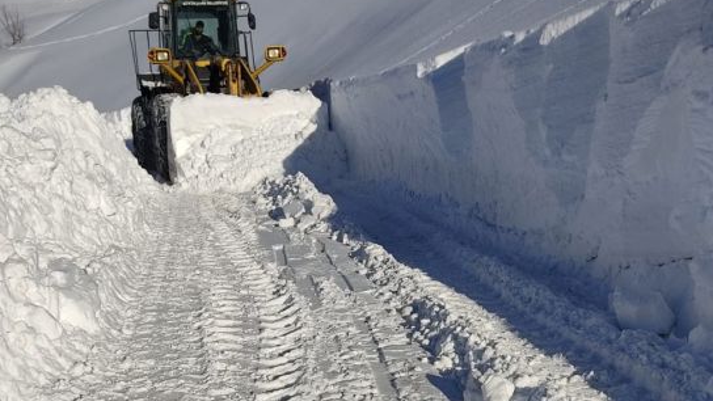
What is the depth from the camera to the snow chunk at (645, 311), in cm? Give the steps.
Opposite edges: (609, 304), (674, 316)
True size across the line of sight ≈ 34.9 cm
Apparent size = √((674 − 609)² + (316 − 304)²) = 66 px
Focal length ≈ 770 px
Distance from the camera = focal length × true size ÷ apparent size = 770 × 34.9 ÷ 66 = 407.2 cm
